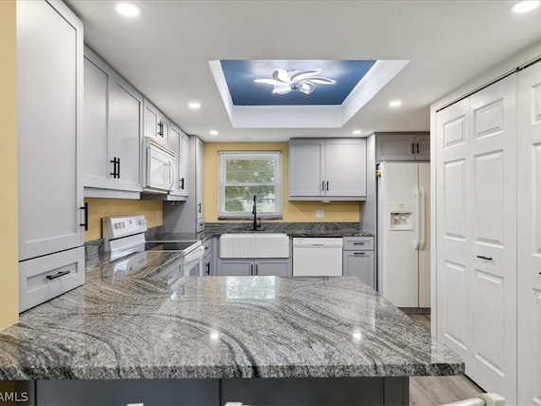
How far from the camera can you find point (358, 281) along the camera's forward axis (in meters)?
1.64

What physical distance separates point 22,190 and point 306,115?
10.4 ft

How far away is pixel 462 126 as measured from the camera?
7.86 feet

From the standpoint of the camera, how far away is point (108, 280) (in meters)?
1.58

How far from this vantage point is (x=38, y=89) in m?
1.14

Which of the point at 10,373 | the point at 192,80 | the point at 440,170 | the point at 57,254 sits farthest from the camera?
the point at 440,170

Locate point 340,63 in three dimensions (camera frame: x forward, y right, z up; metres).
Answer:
(2.60, 0.59, 1.17)

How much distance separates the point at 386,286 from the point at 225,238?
2099mm

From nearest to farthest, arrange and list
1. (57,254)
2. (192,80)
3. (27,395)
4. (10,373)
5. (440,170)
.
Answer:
(10,373)
(27,395)
(57,254)
(192,80)
(440,170)

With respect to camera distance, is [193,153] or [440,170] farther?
[193,153]

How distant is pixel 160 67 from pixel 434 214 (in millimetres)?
2507

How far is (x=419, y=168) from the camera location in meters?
3.77

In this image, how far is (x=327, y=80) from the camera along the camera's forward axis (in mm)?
2585

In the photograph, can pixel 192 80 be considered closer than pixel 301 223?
Yes

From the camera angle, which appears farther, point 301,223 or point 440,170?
point 301,223

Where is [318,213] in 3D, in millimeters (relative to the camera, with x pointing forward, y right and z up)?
(4666, 730, -159)

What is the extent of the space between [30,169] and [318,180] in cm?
357

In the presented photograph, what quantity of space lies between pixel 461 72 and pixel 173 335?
2.39 m

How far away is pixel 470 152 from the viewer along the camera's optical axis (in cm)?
230

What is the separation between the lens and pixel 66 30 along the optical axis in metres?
1.32

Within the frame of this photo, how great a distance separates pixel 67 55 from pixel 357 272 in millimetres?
3808

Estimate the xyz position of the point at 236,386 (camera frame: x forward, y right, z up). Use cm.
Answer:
(92, -10, -55)

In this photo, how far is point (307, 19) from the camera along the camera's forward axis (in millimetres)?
1492
